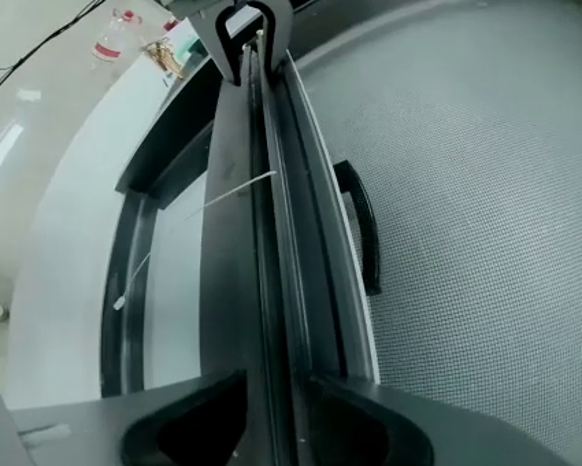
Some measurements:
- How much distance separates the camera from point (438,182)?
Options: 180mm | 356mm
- 180mm
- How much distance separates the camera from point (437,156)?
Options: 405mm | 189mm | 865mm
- 189mm
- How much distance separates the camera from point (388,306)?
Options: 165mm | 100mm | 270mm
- 165mm
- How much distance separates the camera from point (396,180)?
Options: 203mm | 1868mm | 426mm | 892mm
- 203mm
